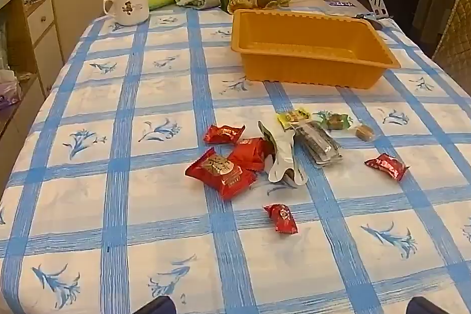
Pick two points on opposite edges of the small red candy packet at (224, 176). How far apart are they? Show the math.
Real size ≈ 6.4 cm
Edges: (197, 159), (244, 189)
Size in pixels = √((244 − 197)² + (189 − 159)²) = 56 px
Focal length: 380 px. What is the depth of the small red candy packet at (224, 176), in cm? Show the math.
Depth = focal length × real size ÷ size in pixels = 380 × 6.4 ÷ 56 = 43.4 cm
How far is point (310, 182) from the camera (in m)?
0.447
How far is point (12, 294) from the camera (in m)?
0.296
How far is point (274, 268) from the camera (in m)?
0.361
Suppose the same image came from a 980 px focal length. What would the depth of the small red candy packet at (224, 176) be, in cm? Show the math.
Depth = focal length × real size ÷ size in pixels = 980 × 6.4 ÷ 56 = 112.0 cm
